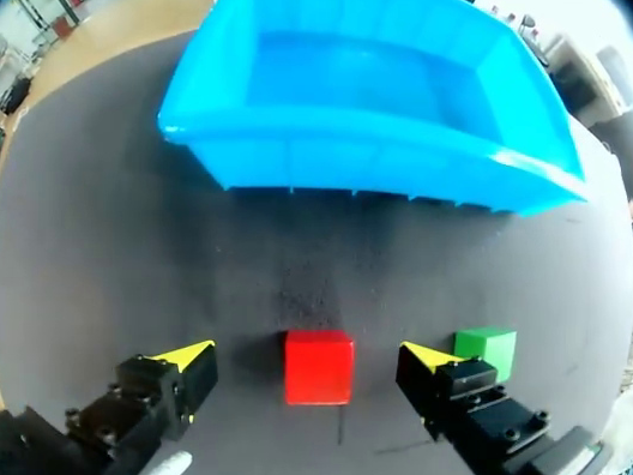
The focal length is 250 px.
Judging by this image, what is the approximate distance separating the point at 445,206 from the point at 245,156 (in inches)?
4.73

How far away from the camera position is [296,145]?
8.9cm

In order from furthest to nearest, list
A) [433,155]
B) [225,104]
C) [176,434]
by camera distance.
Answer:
[225,104], [433,155], [176,434]

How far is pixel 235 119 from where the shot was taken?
0.068 metres

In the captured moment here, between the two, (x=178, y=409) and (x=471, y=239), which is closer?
(x=178, y=409)

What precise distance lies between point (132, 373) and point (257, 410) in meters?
0.083

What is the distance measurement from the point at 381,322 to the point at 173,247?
125mm

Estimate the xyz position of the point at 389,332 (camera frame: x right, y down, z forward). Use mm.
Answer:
(40, 52, 128)

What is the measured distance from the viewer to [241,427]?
0.363 feet

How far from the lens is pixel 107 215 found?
125mm

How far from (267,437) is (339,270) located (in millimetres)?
108

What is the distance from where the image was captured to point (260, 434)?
4.35 inches

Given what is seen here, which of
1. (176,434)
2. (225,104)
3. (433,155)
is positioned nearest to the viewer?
(176,434)

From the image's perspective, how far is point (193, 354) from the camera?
0.282ft

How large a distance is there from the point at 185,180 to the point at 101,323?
110mm

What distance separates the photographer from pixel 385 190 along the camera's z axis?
5.31 inches

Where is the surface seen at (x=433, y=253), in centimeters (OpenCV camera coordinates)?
(6.9, 0.9, 13.8)

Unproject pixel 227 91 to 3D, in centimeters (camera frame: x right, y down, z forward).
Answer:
(-4.6, -7.7, 11.1)

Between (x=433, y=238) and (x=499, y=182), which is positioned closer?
(x=499, y=182)

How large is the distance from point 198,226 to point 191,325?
0.185ft

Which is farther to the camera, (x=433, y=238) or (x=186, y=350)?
(x=433, y=238)

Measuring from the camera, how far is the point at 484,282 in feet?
0.452

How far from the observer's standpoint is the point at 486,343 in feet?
0.338
